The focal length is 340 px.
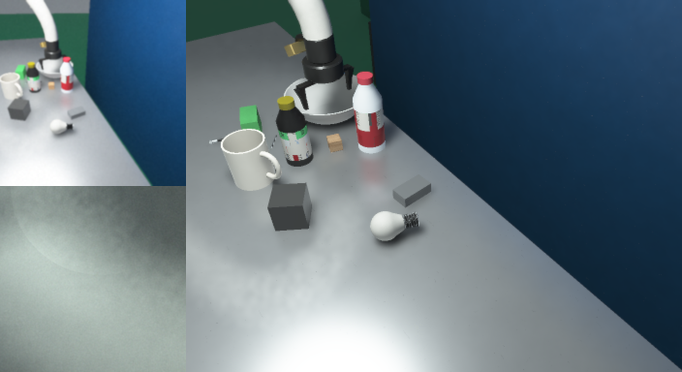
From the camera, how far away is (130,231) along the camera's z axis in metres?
0.152

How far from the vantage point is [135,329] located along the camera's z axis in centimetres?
16.4

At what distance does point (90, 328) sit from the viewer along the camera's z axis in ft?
0.536

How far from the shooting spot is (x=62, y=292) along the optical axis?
162 millimetres

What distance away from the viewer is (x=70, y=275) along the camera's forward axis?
15.9 centimetres

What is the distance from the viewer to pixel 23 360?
0.494 ft

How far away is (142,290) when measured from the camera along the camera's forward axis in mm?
165

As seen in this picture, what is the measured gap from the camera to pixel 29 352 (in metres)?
0.153
